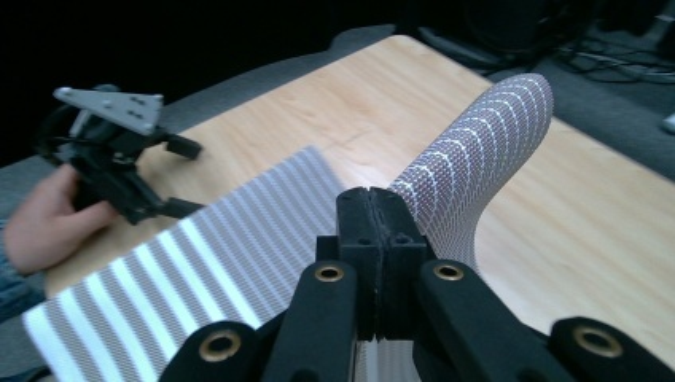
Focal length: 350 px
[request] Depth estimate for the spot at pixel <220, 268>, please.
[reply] Close to 0.338 m.
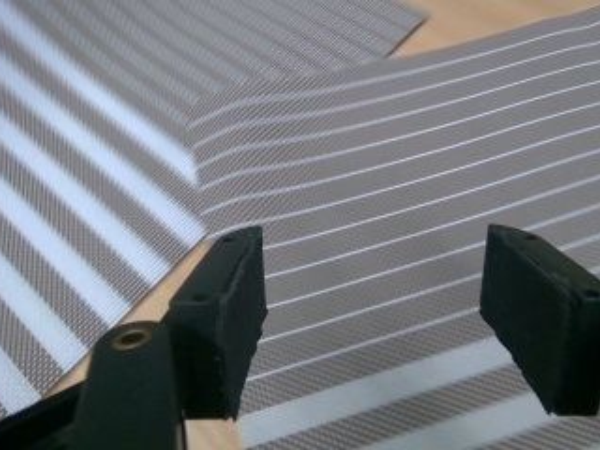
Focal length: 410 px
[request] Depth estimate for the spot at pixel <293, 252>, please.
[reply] Close to 0.180 m.
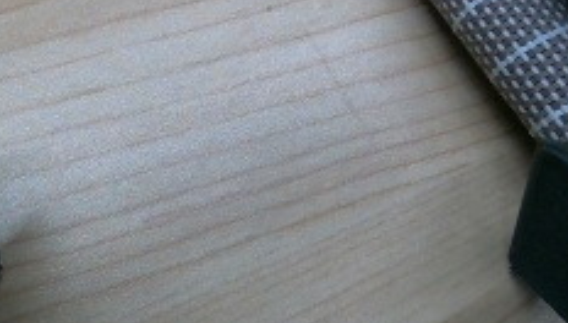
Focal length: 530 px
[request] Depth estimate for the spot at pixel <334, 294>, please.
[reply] Close to 0.096 m.
